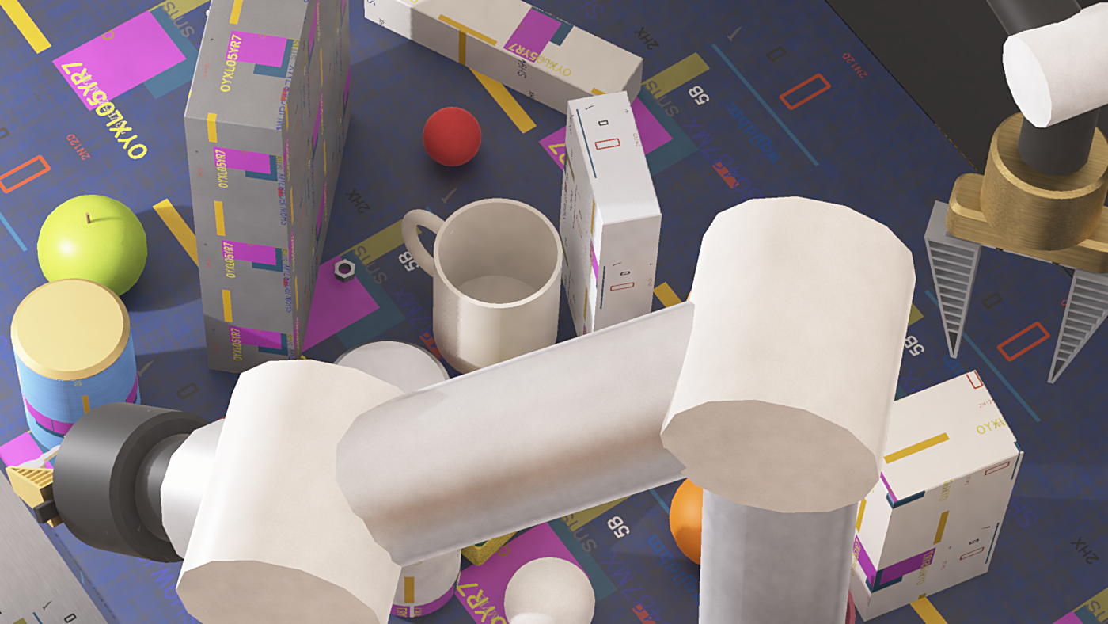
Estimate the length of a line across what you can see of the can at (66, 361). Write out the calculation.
Real size ≈ 7.2 cm
Opposite edges: (18, 371), (133, 349)
Size in pixels = √((133 - 18)² + (371 - 349)²) = 117 px
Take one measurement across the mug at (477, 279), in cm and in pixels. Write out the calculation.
Real size ≈ 8.7 cm
Opposite edges: (432, 294), (562, 253)
Size in pixels = √((562 - 432)² + (294 - 253)²) = 136 px
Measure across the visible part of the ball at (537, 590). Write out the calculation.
Real size ≈ 5.4 cm
Opposite edges: (506, 590), (593, 590)
Size in pixels = 593 - 506 = 87 px
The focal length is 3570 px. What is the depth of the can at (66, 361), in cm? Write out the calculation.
Distance = focal length × real size / size in pixels = 3570 × 7.2 / 117 = 219.7 cm
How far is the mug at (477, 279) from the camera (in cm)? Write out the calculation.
Distance = focal length × real size / size in pixels = 3570 × 8.7 / 136 = 228.4 cm
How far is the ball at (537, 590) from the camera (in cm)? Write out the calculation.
Distance = focal length × real size / size in pixels = 3570 × 5.4 / 87 = 221.6 cm
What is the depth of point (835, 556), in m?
1.79
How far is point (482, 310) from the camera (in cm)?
226.6
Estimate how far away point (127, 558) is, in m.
2.27
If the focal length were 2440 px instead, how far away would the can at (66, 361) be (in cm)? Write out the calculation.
Distance = focal length × real size / size in pixels = 2440 × 7.2 / 117 = 150.2 cm
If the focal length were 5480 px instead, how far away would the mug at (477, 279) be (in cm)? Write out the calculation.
Distance = focal length × real size / size in pixels = 5480 × 8.7 / 136 = 350.6 cm
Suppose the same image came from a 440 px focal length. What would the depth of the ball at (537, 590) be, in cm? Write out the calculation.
Distance = focal length × real size / size in pixels = 440 × 5.4 / 87 = 27.3 cm
